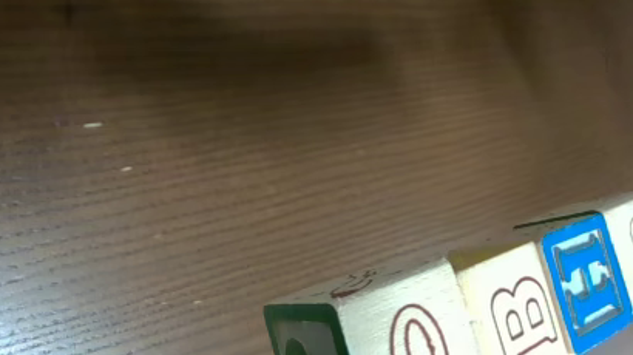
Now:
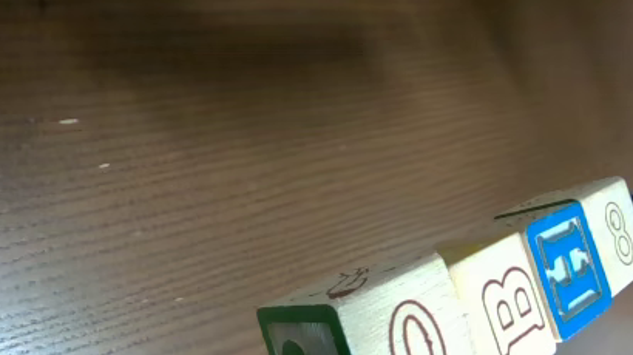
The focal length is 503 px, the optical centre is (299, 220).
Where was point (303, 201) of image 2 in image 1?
[320, 205]
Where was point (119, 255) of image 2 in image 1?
[140, 257]
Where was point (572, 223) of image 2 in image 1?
[592, 235]
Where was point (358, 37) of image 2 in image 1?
[377, 43]
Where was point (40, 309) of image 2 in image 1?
[62, 310]
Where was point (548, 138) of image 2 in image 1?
[566, 144]
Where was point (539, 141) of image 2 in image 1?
[556, 147]
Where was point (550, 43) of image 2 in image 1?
[568, 49]
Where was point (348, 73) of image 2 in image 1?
[366, 78]
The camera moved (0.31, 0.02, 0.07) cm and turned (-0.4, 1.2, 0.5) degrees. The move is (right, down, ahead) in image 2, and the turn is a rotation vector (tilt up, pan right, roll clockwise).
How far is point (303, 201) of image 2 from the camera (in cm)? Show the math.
Same point in image 1: (320, 205)
Lens distortion: small
Corrected for the turn = (320, 205) rotated by (0.4, -1.2, -0.5) degrees = (309, 201)
Parallax in x = 309 - 303 = 6 px, too small to triangulate
Estimated depth: about 22.6 cm
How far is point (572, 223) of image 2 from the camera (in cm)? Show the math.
Same point in image 1: (592, 235)
Lens distortion: small
Corrected for the turn = (592, 235) rotated by (0.4, -1.2, -0.5) degrees = (578, 229)
Parallax in x = 578 - 572 = 6 px, too small to triangulate
Estimated depth: about 12.9 cm
